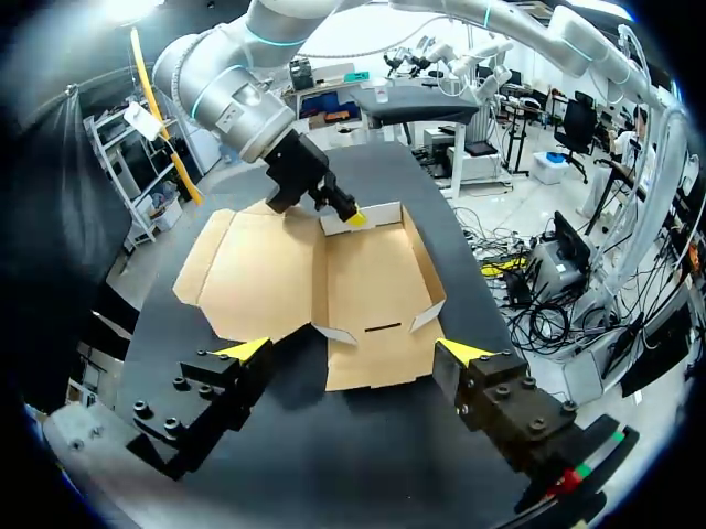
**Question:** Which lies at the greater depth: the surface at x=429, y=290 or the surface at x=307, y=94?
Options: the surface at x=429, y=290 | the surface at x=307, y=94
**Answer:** the surface at x=307, y=94

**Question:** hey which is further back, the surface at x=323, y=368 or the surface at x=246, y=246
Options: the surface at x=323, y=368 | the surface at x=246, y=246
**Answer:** the surface at x=246, y=246

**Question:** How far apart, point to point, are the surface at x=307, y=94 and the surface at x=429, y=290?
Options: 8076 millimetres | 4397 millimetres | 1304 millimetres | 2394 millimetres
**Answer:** 4397 millimetres

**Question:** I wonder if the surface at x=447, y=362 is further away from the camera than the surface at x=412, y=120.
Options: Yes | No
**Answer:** No

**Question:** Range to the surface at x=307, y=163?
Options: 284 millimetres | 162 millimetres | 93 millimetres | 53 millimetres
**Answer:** 284 millimetres

